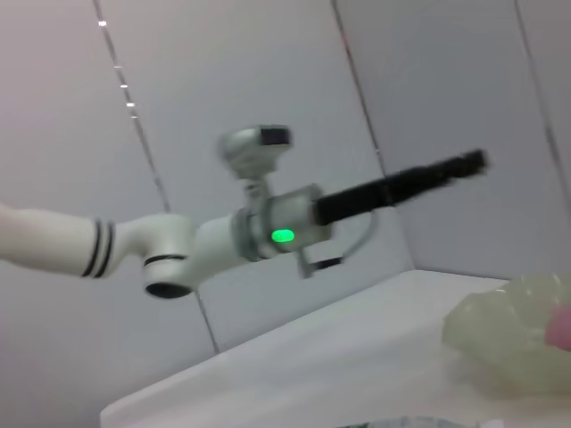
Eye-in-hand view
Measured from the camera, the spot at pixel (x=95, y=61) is 86.5 cm away.
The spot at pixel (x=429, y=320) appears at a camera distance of 74.7 cm.
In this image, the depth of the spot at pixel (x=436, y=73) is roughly 79.4 cm.
